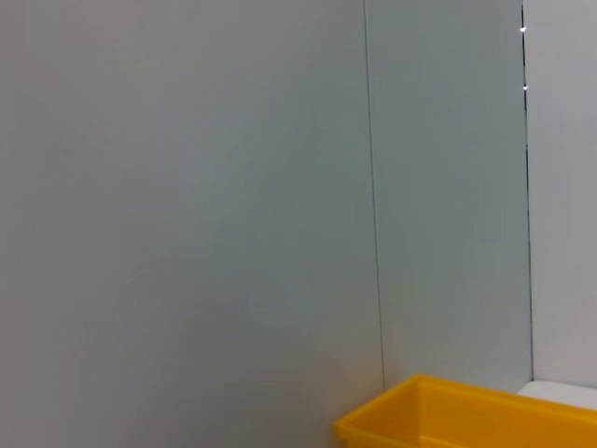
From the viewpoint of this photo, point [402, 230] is 22.6 in away.
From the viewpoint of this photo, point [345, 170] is 19.7 in away.
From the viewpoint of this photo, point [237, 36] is 15.8 in away.
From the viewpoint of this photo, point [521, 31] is 30.8 in away.
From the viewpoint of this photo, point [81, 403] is 12.6 in away.
